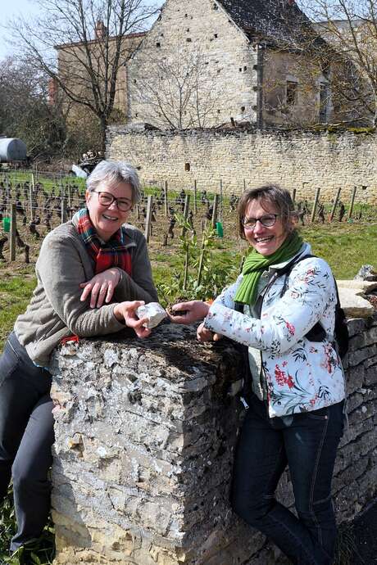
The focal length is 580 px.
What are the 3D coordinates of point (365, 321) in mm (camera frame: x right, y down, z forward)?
(1045, 230, 3441)

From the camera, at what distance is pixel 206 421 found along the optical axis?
2330 millimetres

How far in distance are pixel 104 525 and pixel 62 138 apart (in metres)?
33.9

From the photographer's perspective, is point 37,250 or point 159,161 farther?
point 159,161

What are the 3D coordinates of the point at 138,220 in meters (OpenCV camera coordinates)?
(-1.33, -1.64, 15.38)

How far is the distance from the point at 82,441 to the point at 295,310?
1.12 meters

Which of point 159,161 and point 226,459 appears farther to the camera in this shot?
point 159,161

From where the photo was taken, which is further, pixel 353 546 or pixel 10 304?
pixel 10 304

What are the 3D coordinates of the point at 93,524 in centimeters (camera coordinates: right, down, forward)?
(-42, 108, 258)

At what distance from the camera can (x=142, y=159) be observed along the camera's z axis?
1049 inches

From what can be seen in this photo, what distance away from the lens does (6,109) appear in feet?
115

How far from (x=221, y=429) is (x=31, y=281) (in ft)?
23.6

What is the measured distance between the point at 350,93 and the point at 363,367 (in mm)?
22921

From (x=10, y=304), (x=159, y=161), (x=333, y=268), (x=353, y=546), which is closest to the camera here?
(x=353, y=546)

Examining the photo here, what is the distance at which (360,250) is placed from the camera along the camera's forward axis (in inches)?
471

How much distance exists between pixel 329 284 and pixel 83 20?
32.9 metres

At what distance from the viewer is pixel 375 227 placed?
50.9 ft

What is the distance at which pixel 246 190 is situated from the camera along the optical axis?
7.94 ft

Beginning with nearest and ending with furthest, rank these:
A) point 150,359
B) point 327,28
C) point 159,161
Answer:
1. point 150,359
2. point 327,28
3. point 159,161

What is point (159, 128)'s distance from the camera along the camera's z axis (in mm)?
29078

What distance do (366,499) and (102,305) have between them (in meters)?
2.19

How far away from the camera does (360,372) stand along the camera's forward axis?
11.0 feet

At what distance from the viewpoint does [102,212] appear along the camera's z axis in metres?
2.52
